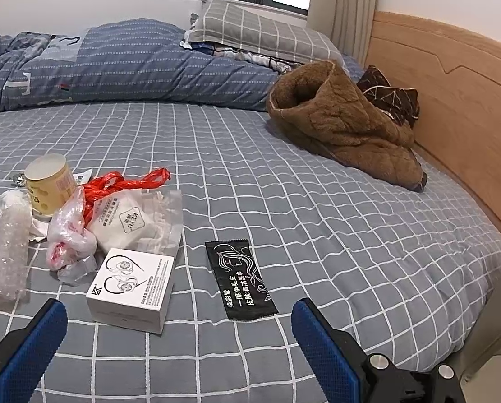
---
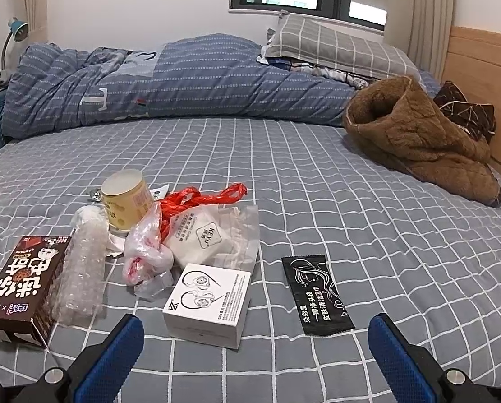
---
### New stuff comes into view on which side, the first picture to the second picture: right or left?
left

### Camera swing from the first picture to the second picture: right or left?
left

